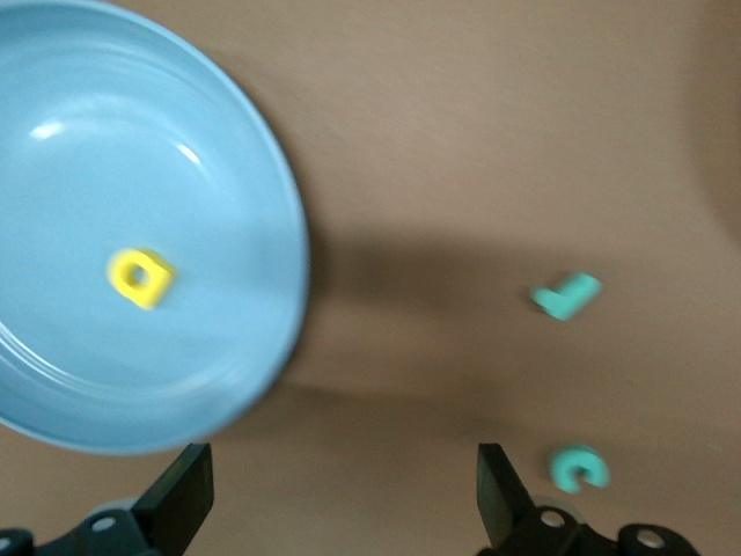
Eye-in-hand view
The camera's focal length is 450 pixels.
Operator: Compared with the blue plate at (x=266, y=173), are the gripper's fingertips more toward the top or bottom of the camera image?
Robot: Bottom.
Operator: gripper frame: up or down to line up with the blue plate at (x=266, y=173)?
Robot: Up.
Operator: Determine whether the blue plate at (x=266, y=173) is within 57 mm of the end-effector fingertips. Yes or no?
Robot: No.
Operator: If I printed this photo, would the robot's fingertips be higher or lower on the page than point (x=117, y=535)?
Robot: Higher.
